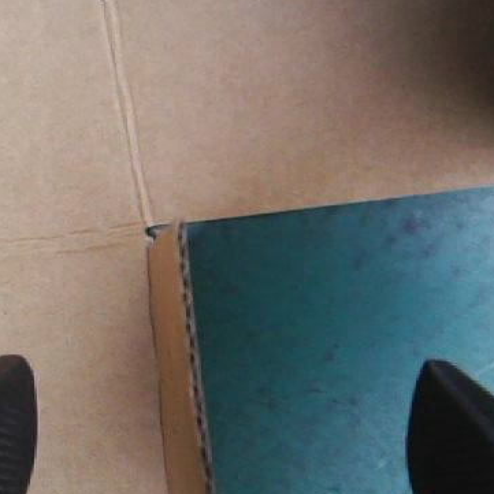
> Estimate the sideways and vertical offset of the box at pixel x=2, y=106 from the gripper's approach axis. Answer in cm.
Shift 6.0 centimetres left and 3.9 centimetres up.
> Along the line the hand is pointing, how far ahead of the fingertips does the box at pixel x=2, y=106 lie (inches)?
Looks like 3.3 inches.
